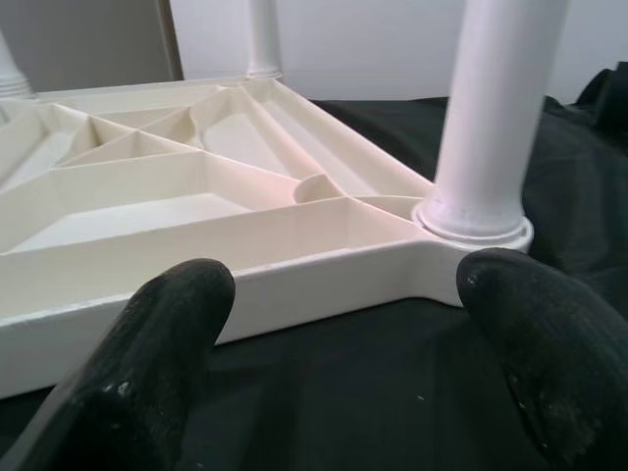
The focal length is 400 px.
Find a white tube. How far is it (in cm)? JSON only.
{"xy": [508, 38], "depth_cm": 12.8}
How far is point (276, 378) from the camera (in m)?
0.131
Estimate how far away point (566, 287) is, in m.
0.072
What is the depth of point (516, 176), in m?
0.148
